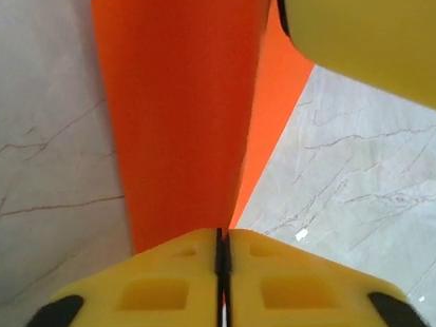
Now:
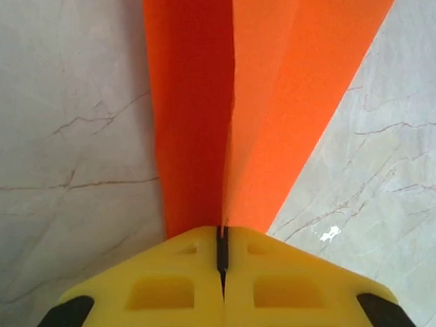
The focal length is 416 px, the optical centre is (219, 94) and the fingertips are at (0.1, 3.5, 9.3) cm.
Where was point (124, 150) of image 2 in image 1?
[58, 174]
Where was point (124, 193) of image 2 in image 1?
[59, 218]
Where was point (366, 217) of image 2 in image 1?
[317, 229]
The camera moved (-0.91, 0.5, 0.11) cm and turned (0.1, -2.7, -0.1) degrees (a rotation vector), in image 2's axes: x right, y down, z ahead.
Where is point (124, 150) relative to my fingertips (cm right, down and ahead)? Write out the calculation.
In image 1: (58, 174)
Lens distortion: small
Without the rotation = (58, 174) rotated by (-0.1, 2.7, 0.1) degrees = (80, 173)
Disparity in x = 80 − 124 = -44 px
Pixels from centre = 80 − 219 = -139 px
Depth = (focal length × move right − pixels from centre × move ahead) ÷ disparity = (416 × (-0.91) − (-139) × 0.11) ÷ (-44) = (-378.56 − (-15.29)) ÷ (-44) = -363.27 ÷ (-44) = 8.3 cm
Right of the camera = (x − centre x) × depth ÷ focal length = (124 − 219) × 8.3 ÷ 416 = -1.9 cm
Down from the camera = (y − centre y) × depth ÷ focal length = (150 − 94) × 8.3 ÷ 416 = 1.1 cm
From the fingertips = (right, down, depth) − fingertips = (-1.9, 1.1, 8.3) − (0.1, 3.5, 9.3) = (-2.0, -2.4, -1.0) cm
Between the fingers? no
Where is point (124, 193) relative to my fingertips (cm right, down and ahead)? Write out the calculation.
In image 1: (59, 218)
Lens distortion: small
Without the rotation = (59, 218) rotated by (-0.1, 2.7, 0.1) degrees = (81, 216)
Disparity in x = 81 − 124 = -43 px
Pixels from centre = 81 − 219 = -138 px
Depth = (focal length × move right − pixels from centre × move ahead) ÷ disparity = (416 × (-0.91) − (-138) × 0.11) ÷ (-43) = (-378.56 − (-15.18)) ÷ (-43) = -363.38 ÷ (-43) = 8.5 cm
Right of the camera = (x − centre x) × depth ÷ focal length = (124 − 219) × 8.5 ÷ 416 = -1.9 cm
Down from the camera = (y − centre y) × depth ÷ focal length = (193 − 94) × 8.5 ÷ 416 = 2.0 cm
From the fingertips = (right, down, depth) − fingertips = (-1.9, 2.0, 8.5) − (0.1, 3.5, 9.3) = (-2.0, -1.5, -0.8) cm
Between the fingers? maybe
